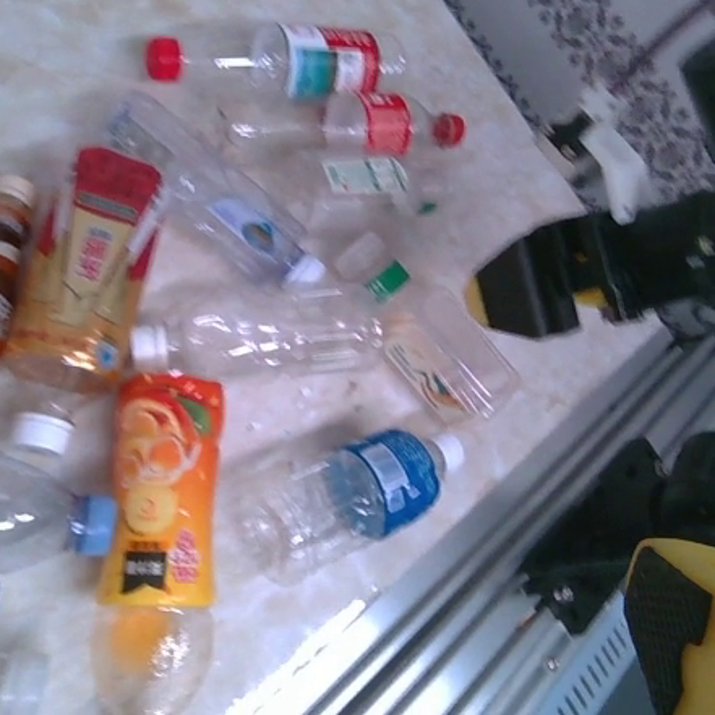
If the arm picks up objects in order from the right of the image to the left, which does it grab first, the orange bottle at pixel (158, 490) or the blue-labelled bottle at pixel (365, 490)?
the blue-labelled bottle
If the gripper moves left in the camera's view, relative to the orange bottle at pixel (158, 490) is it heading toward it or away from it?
toward it
